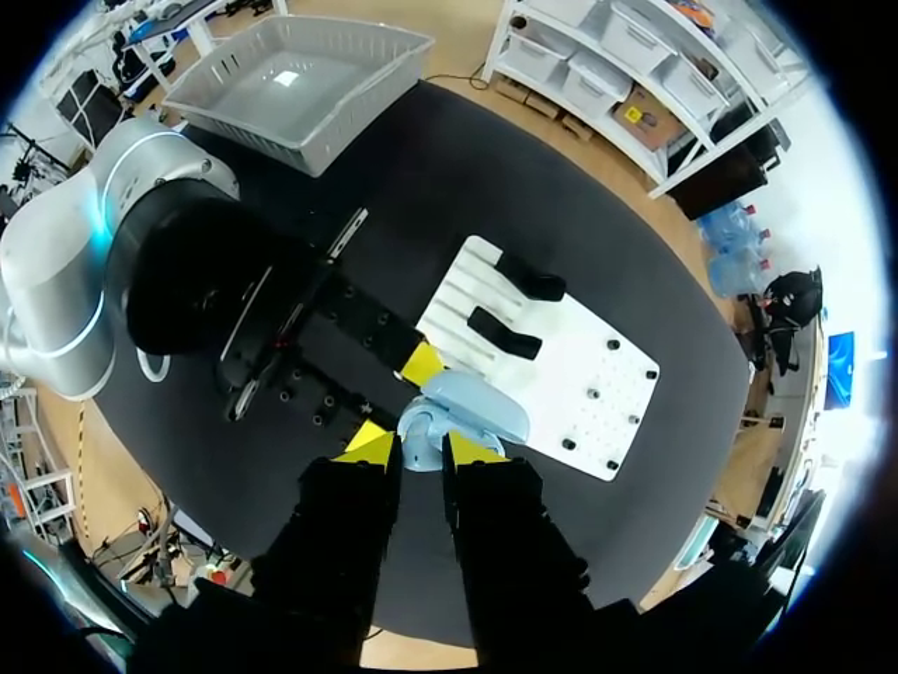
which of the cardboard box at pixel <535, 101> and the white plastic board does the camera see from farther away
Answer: cardboard box
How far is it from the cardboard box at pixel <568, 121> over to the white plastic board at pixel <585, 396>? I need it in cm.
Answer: 157.7
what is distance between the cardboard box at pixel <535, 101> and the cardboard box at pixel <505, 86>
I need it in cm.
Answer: 18.2
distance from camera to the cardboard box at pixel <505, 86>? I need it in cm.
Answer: 117.2
